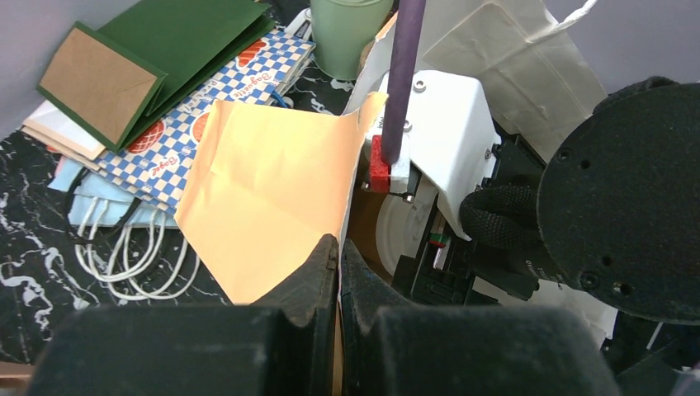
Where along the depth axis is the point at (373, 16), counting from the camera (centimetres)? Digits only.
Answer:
42.9
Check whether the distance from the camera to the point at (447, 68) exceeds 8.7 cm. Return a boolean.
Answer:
True
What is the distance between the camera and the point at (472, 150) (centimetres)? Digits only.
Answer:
16.3
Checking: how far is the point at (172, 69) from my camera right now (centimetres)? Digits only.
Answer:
42.9
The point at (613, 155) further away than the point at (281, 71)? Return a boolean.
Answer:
False
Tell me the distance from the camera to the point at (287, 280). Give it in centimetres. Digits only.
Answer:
9.6
